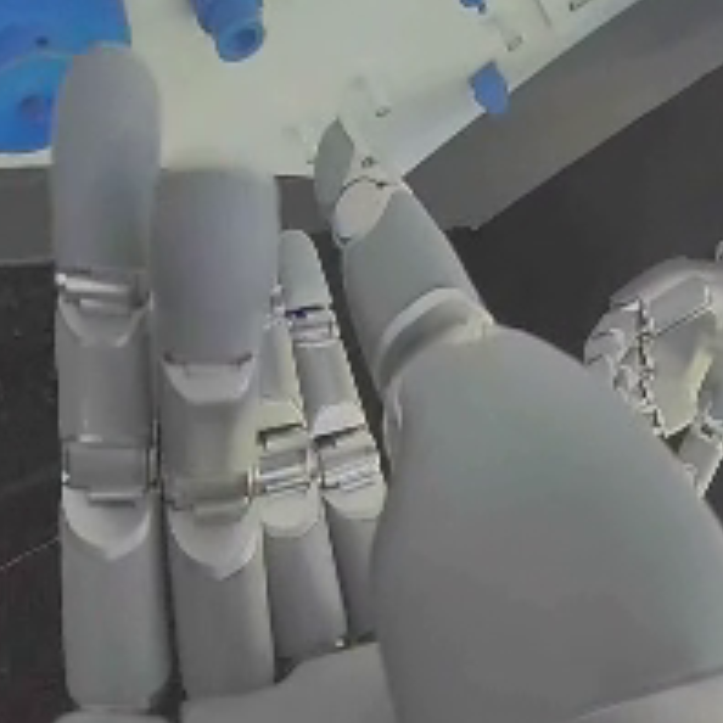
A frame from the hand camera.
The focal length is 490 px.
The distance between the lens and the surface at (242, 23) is 5.3 in.
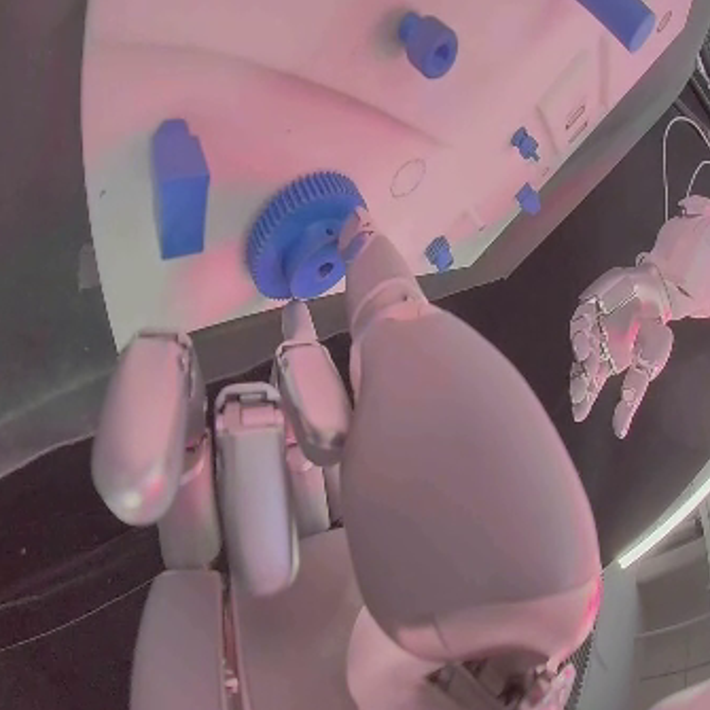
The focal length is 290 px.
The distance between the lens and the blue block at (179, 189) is 2.3 in.
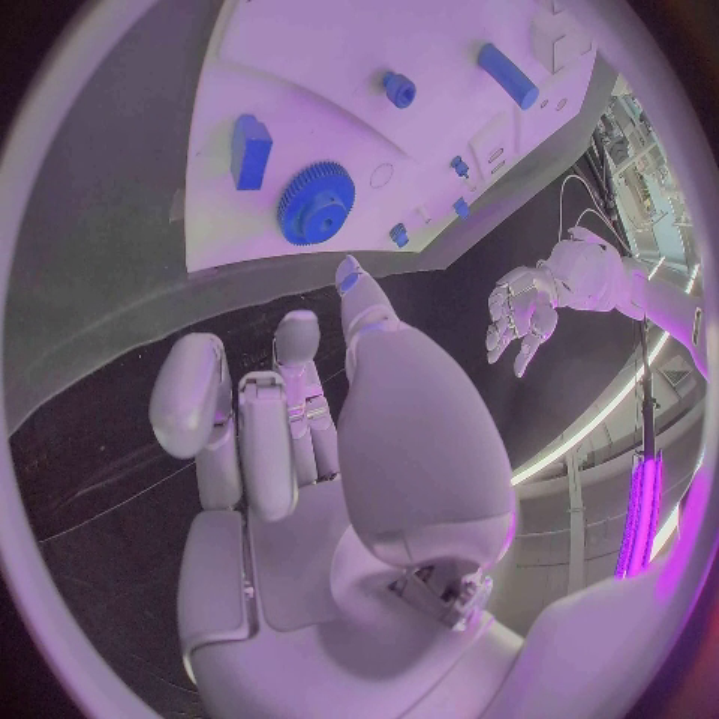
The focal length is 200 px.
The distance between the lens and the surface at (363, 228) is 8.6 in.
